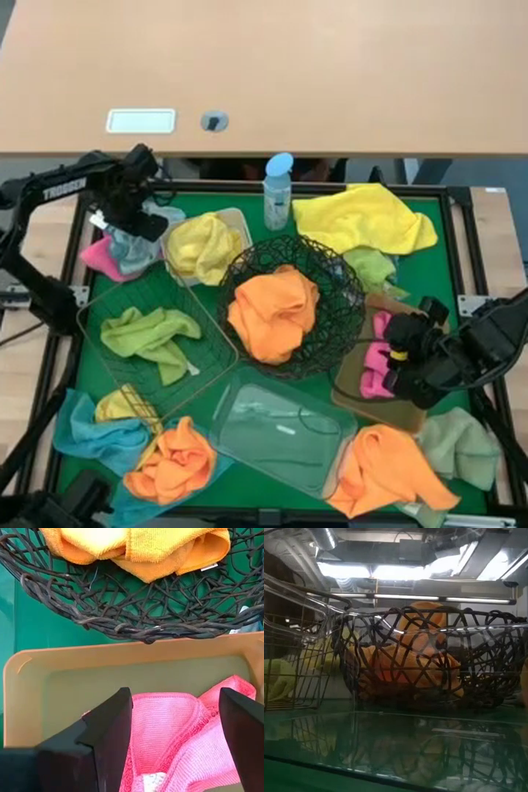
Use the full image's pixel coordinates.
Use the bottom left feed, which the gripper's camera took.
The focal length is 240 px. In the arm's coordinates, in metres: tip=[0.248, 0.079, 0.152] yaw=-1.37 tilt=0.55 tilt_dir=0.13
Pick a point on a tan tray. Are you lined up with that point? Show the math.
Tan tray: pixel (141, 663)
Spot straight below the gripper: (158, 703)
Error right in the picture ~ -0.018 m
Error up in the picture ~ 0.045 m
Picture right, in the arm's axes = (cos(yaw), sin(yaw)) = (cos(-1.37), sin(-1.37)) = (0.199, -0.980)
Picture up, in the arm's axes = (-sin(yaw), cos(yaw)) = (0.980, 0.199)
Move = error right * picture right + error up * picture up = -0.018 * (0.199, -0.980) + 0.045 * (0.980, 0.199) = (0.041, 0.027) m
New position = tip + move = (0.248, 0.079) + (0.041, 0.027) = (0.289, 0.106) m
Distance to move = sqrt(0.041**2 + 0.027**2) = 0.049 m
Lined up (within 0.02 m)? 0.049 >= 0.02, so no
